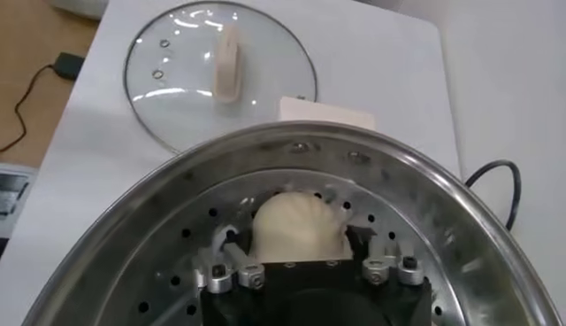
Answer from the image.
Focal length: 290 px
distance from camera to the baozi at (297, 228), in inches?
9.0 in
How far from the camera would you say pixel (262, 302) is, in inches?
5.3 in
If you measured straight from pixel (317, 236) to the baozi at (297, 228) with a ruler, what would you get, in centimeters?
1.6 cm
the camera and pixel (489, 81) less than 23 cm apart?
no
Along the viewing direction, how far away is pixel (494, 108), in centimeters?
48.2 cm
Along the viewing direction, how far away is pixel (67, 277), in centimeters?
17.4 cm
